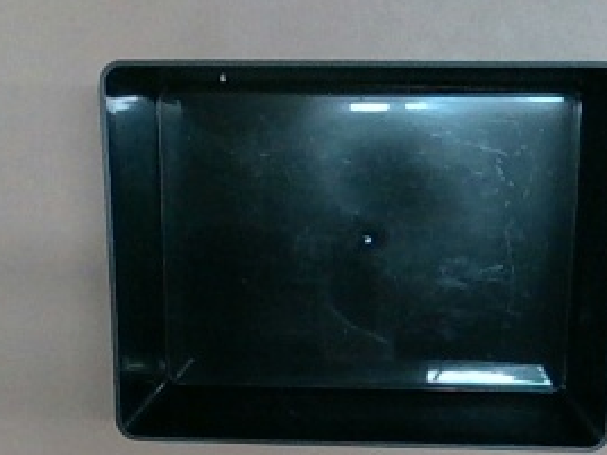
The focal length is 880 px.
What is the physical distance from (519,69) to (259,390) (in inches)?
11.67

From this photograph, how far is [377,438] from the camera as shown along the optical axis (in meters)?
0.56

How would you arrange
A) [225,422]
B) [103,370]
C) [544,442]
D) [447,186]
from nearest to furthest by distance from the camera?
[544,442] → [225,422] → [447,186] → [103,370]

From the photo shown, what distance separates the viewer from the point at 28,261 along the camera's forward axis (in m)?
0.67

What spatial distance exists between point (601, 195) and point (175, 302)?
1.028 feet

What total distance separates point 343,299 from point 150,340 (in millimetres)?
143

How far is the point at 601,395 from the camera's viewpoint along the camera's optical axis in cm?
55.8

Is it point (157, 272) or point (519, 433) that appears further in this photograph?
point (157, 272)

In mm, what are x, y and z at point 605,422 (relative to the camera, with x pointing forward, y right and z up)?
(540, 193, -124)

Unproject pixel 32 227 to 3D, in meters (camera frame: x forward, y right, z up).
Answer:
(0.668, -0.202, -0.002)

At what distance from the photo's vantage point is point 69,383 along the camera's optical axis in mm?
677

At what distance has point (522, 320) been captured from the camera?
2.084 ft

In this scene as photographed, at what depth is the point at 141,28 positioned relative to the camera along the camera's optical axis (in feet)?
2.12

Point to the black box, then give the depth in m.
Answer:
(368, 75), 0.582 m

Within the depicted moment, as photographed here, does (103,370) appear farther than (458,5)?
Yes

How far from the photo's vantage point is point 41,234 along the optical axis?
668mm

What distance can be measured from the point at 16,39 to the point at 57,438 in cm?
30.0

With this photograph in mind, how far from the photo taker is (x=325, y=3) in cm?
63.0
